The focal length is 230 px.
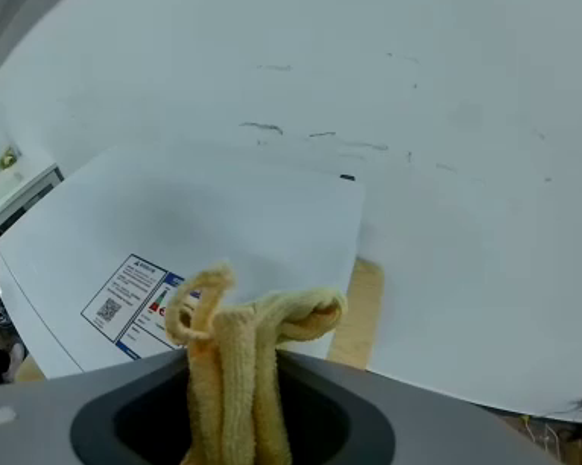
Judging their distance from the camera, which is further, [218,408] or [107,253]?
[107,253]

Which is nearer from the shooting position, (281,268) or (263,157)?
(281,268)

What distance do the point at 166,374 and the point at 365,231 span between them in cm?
44.0

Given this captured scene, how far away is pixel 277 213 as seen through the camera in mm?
215

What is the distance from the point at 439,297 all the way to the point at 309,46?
0.55m

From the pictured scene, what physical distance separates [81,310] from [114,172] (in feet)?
0.75

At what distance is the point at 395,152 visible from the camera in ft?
1.11

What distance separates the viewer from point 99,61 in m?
0.35

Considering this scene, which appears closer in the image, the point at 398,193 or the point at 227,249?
the point at 227,249

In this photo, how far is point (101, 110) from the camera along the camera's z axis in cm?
45.2

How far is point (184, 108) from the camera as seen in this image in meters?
0.39

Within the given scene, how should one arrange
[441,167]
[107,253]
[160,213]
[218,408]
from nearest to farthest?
[218,408] → [107,253] → [160,213] → [441,167]

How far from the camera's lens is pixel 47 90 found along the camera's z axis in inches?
17.38

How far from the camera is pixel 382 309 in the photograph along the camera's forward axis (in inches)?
23.76

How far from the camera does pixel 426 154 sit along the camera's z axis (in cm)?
32.1

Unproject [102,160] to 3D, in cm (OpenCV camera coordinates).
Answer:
(-31.0, -12.8, 29.8)

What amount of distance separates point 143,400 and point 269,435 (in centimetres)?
5.1

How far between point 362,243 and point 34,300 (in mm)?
521

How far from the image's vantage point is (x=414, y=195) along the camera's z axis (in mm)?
372

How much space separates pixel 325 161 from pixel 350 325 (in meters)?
0.29

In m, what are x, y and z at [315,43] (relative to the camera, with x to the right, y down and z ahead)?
(0.044, -0.252, 0.266)

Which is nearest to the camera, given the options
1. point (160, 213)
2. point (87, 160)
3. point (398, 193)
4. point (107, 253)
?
point (107, 253)

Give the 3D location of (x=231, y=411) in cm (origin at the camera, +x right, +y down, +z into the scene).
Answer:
(-1.9, 6.7, 7.1)
